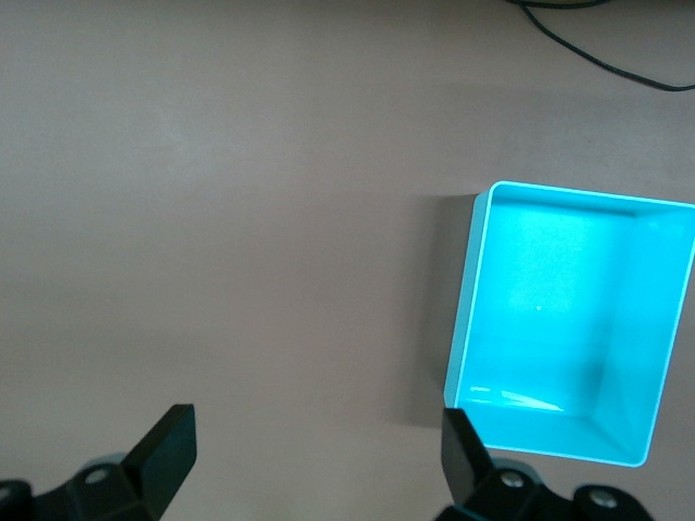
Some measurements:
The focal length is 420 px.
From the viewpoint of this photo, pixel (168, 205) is 23.4in away.
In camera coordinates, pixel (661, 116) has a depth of 21.7in.
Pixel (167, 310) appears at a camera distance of 24.2in.
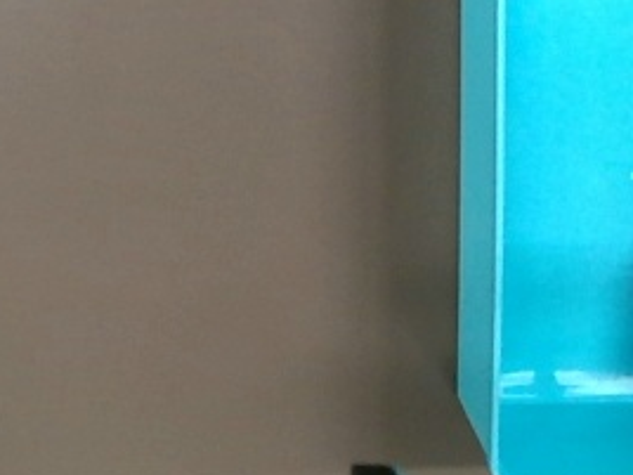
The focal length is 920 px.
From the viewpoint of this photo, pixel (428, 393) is 25.6in away.
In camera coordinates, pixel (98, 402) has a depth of 24.4in.
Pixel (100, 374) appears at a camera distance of 24.3in.
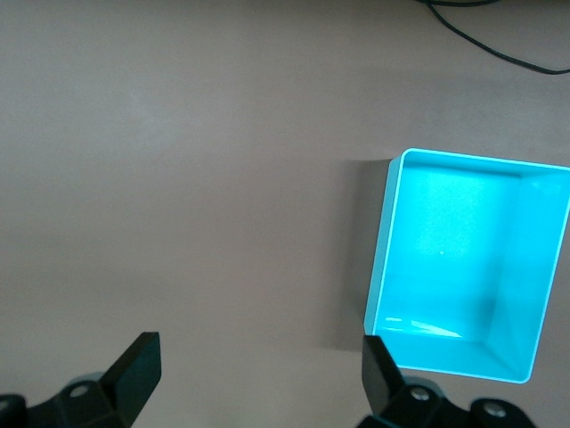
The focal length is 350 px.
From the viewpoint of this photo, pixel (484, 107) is 21.9in away.
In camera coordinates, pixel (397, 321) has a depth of 24.1in.
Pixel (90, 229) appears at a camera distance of 24.0in.
